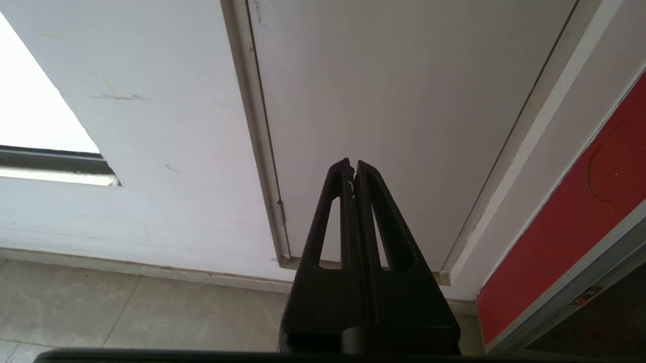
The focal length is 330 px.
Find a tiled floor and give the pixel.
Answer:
(125, 312)

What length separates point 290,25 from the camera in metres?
0.55

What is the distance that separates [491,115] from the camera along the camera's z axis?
0.63 metres

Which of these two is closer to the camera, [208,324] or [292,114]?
[292,114]

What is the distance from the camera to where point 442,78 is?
589mm

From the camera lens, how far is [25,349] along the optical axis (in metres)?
1.13

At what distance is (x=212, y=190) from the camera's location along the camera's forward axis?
85.9 centimetres

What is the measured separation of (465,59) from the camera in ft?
1.83

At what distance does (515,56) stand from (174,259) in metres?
1.18

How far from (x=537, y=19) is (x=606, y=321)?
2.242ft

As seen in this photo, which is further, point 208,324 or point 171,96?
point 208,324

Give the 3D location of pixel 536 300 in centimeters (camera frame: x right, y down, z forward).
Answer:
(47.5, 26.4, 71.9)

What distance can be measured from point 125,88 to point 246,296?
2.785 ft

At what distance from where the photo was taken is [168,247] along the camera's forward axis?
112.2 cm

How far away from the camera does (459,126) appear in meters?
0.66

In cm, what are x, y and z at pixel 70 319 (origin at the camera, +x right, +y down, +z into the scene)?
(-91.4, 50.5, 118.8)

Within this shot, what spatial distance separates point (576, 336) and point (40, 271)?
6.027 feet

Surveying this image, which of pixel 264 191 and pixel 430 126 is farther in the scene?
pixel 264 191
